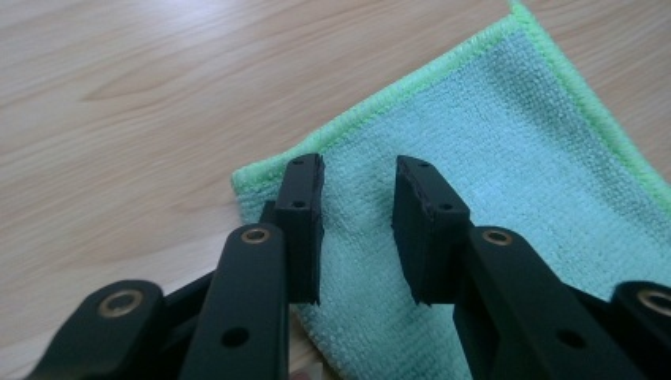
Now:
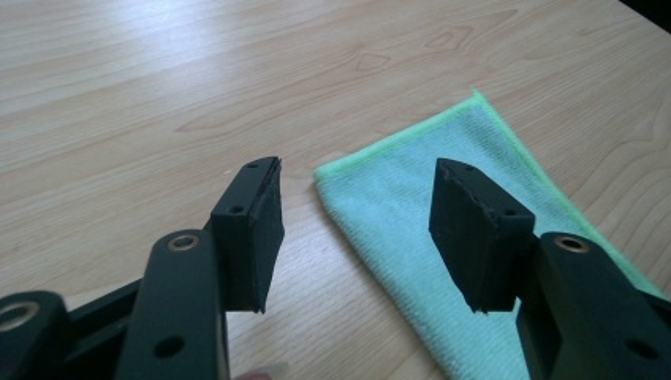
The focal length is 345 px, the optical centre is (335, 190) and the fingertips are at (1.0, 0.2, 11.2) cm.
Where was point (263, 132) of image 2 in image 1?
[218, 95]
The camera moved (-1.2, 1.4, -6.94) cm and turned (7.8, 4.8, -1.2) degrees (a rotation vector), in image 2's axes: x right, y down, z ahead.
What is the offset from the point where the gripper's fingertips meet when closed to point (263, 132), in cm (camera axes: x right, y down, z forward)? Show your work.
Match in image 1: (218, 95)
Lens distortion: small
With the camera's turn undone = (218, 95) rotated by (-7.8, -4.8, 1.2) degrees = (190, 139)
Shift in x = 190 - 263 = -73 px
Pixels from centre = 190 - 335 = -145 px
Depth = (focal length * move right - pixels from centre * move ahead) / shift = (345 * (-1.2) - (-145) * (-6.94)) / (-73) = (-414 - 1006.3) / (-73) = -1420.3 / (-73) = 19.5 cm
Right of the camera = (x - centre x) * depth / focal length = (263 - 335) * 19.5 / 345 = -4.1 cm
Down from the camera = (y - centre y) * depth / focal length = (132 - 190) * 19.5 / 345 = -3.3 cm
From the fingertips = (right, down, depth) - fingertips = (-4.1, -3.3, 19.5) - (1.0, 0.2, 11.2) = (-5.1, -3.5, 8.3) cm
Between the fingers? no
